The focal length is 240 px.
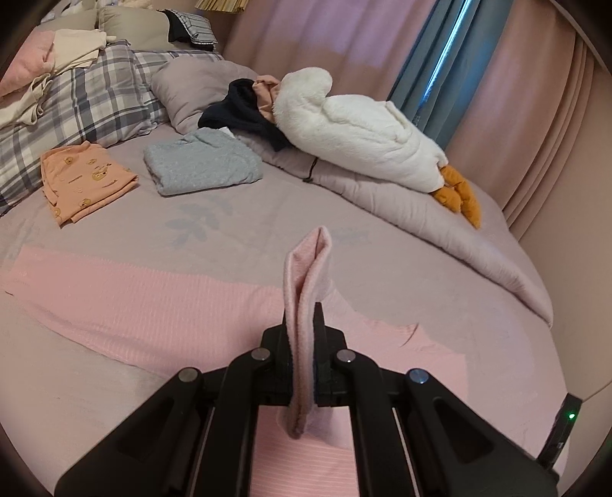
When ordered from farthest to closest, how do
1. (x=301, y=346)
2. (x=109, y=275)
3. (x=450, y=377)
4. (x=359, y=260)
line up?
(x=359, y=260), (x=450, y=377), (x=109, y=275), (x=301, y=346)

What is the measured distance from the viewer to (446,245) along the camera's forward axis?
515mm

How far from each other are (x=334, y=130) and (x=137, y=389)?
51.8 centimetres

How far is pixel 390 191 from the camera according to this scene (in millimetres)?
525

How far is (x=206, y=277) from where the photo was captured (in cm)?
26.9

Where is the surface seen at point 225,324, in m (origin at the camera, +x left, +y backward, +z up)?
(0.088, -0.235, -0.080)

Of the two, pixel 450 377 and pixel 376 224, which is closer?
pixel 450 377

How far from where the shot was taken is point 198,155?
415 millimetres

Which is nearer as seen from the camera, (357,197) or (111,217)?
(111,217)

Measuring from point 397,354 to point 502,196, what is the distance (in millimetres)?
1401

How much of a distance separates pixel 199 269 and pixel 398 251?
1.238ft

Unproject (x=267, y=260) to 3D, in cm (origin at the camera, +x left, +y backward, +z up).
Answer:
(5.6, -32.7, -1.4)

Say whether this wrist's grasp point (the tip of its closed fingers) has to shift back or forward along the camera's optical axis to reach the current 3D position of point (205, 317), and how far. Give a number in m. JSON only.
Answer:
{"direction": "forward", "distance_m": 0.102}

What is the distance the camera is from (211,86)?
21.54 inches

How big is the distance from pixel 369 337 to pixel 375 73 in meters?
1.230

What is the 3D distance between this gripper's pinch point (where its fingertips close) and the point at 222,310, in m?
0.153

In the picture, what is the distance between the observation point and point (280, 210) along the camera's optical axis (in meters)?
0.427

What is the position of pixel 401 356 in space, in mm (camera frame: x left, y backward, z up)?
(-124, -268, -140)

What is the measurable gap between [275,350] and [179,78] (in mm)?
755

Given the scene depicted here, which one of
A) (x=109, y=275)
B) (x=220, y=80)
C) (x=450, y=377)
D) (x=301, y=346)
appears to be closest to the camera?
(x=301, y=346)

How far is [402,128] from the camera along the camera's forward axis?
1.528 ft

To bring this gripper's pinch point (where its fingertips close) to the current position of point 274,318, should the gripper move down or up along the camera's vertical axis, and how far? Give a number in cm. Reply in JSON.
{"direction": "down", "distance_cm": 4.3}

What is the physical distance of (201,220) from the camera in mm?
337

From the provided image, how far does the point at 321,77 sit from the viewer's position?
1.371 feet

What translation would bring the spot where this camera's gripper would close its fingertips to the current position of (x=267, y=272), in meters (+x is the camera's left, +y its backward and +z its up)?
(0.052, -0.180, 0.005)

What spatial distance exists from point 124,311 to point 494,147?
5.154 ft

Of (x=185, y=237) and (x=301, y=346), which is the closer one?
(x=301, y=346)
